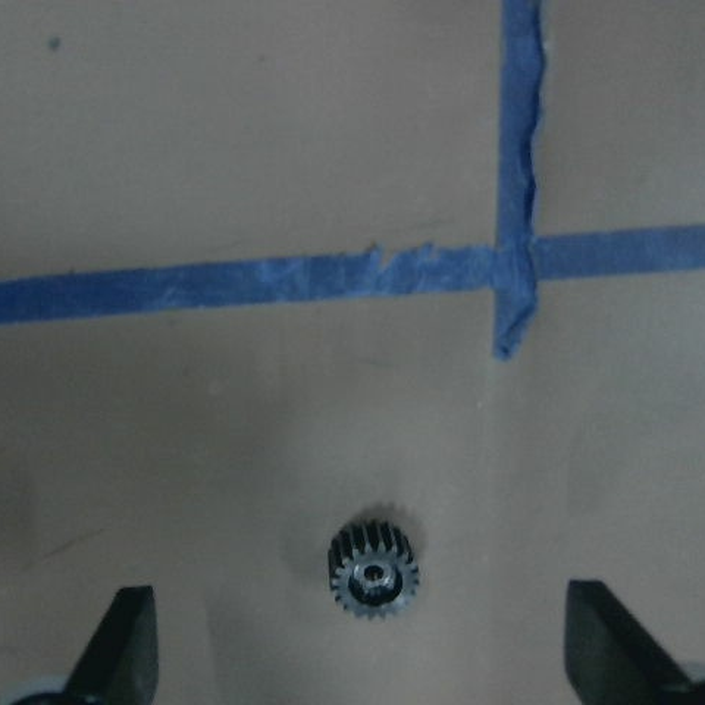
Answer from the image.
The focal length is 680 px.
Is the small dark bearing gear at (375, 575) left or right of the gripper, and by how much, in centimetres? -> 0.5 right
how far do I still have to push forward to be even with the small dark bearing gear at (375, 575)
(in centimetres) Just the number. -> 0.9
